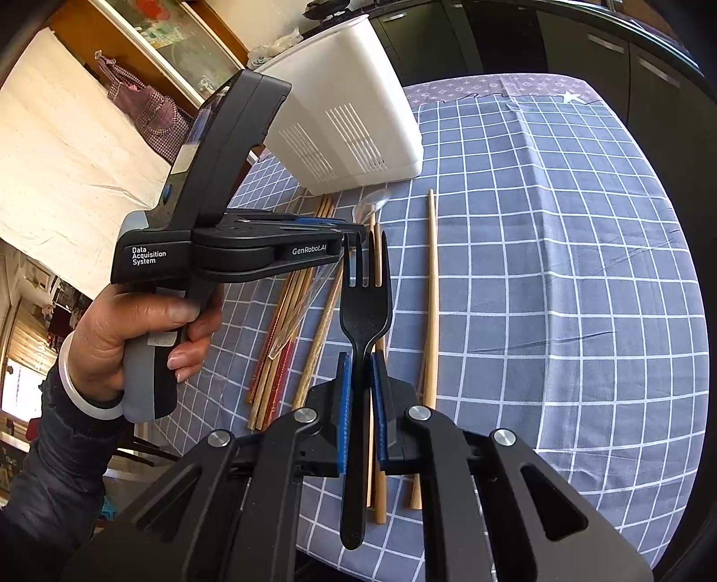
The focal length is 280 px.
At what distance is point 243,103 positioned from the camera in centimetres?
9.2

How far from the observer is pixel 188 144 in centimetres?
10.6

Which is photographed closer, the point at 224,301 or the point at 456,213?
the point at 456,213

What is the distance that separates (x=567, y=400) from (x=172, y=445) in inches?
15.28

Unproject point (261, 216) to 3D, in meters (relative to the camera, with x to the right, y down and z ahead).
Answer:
(-0.063, -0.053, 0.172)

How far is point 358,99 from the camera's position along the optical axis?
17.4 cm

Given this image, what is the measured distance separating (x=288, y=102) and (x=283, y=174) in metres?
0.201

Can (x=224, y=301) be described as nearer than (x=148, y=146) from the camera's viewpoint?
Yes

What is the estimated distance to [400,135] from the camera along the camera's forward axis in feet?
0.662

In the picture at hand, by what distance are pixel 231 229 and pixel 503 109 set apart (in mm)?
322

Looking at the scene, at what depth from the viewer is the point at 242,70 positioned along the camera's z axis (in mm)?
86

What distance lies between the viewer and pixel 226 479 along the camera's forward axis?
0.054m

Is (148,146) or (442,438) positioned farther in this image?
(148,146)

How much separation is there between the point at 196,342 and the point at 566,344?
8.90 inches

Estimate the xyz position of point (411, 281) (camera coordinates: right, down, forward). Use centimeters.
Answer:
(4.0, -1.0, 20.0)

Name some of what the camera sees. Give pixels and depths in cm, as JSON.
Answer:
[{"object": "bench", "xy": [538, 269], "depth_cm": 15.6}, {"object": "black fork", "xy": [365, 314], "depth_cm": 14.1}]

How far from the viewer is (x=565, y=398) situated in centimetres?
11.7

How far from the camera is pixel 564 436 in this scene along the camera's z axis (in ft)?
0.354
